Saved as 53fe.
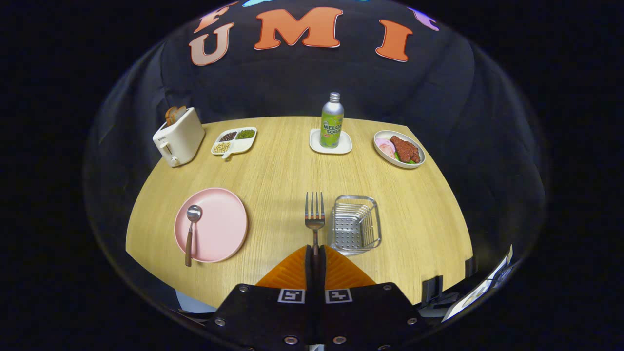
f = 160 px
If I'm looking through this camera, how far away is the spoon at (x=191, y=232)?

10.3 inches

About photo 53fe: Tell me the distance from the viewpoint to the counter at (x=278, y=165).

17.0 inches

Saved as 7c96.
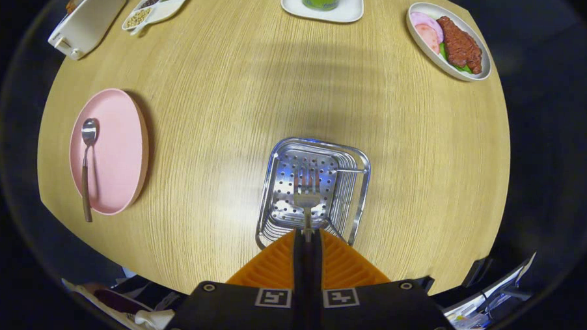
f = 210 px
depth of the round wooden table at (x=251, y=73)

9.8 inches

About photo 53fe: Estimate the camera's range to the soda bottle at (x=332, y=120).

15.4 inches

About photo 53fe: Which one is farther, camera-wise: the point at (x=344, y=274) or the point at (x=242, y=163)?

the point at (x=242, y=163)

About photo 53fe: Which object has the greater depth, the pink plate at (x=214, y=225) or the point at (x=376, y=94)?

the point at (x=376, y=94)

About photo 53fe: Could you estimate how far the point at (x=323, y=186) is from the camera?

15.2 inches

